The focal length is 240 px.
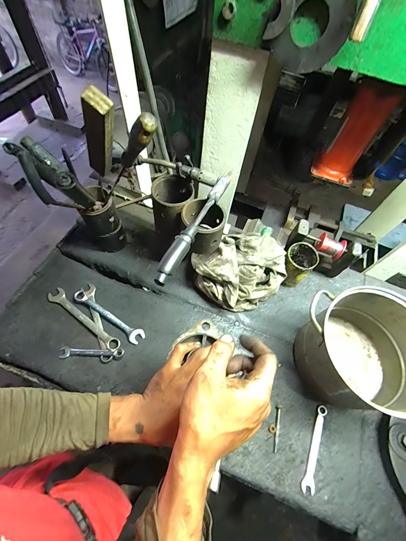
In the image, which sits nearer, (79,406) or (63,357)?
(79,406)

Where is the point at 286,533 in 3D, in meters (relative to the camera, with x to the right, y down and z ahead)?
(0.367, 1.153, 1.057)

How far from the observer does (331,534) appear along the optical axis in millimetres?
1032

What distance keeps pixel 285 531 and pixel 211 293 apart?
1.237 metres

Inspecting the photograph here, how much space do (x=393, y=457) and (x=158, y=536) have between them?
50.2 centimetres

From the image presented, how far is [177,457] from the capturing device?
218mm

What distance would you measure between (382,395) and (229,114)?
2.532 feet

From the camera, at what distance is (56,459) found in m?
0.452

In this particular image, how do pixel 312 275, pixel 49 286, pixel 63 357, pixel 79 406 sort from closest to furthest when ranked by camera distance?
pixel 79 406, pixel 63 357, pixel 49 286, pixel 312 275

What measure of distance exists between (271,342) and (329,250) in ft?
0.897

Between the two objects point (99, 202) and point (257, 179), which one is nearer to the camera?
point (99, 202)

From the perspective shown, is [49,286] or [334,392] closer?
[334,392]

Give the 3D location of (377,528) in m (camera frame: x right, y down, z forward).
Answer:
(0.319, 0.472, 0.440)

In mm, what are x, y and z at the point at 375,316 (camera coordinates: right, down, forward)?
(391, 104, 548)

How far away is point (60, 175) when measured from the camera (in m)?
0.334

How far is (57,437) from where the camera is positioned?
11.33 inches

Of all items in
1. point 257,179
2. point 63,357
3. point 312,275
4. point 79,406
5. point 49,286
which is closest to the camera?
point 79,406

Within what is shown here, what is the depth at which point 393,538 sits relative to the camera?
0.436 metres

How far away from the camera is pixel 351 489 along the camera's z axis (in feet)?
1.532

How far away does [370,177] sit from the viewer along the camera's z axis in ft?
3.255

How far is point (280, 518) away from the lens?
1.081 meters

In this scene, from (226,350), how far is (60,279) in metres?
0.553

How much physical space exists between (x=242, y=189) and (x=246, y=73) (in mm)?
621
